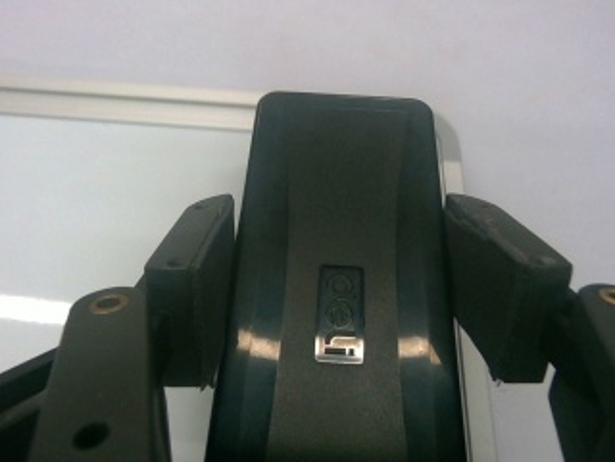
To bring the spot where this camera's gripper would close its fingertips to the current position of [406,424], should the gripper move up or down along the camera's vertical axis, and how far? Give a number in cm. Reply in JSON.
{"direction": "down", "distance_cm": 2.7}

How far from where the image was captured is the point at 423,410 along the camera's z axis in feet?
0.24

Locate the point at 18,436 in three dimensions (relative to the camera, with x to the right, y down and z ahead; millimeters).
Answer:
(-42, 29, 60)

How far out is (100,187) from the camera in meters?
0.14

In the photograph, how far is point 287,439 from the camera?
71 mm

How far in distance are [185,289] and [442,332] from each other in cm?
4.9

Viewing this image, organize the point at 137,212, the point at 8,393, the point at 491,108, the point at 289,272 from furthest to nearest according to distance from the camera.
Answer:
the point at 491,108 → the point at 137,212 → the point at 289,272 → the point at 8,393

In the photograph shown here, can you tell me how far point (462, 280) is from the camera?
0.282ft

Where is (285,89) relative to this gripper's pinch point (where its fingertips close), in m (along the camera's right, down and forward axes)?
(-0.018, -0.066, 0.062)

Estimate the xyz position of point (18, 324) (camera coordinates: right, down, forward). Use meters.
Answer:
(-0.085, 0.027, 0.122)

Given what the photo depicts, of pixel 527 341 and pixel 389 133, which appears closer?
pixel 527 341

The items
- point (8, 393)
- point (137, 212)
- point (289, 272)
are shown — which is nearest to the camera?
point (8, 393)

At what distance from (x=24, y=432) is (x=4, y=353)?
7.4 cm

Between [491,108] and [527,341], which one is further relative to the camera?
[491,108]

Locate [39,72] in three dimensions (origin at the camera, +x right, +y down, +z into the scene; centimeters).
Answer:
(-11.1, -6.6, 17.2)

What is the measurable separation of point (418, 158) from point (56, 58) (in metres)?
0.16

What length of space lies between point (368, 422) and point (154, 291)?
4.3 cm

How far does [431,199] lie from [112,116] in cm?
12.1

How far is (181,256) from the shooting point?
72 millimetres

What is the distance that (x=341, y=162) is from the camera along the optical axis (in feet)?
0.32

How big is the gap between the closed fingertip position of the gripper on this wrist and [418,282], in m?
0.03

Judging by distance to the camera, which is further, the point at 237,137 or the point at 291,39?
the point at 291,39

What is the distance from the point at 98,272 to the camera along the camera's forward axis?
0.13 meters

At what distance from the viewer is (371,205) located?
3.59 inches

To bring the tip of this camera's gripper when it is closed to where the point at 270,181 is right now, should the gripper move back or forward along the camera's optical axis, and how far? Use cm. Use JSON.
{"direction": "back", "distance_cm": 1.8}

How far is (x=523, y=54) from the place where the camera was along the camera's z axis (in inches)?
7.55

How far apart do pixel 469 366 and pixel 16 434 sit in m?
0.10
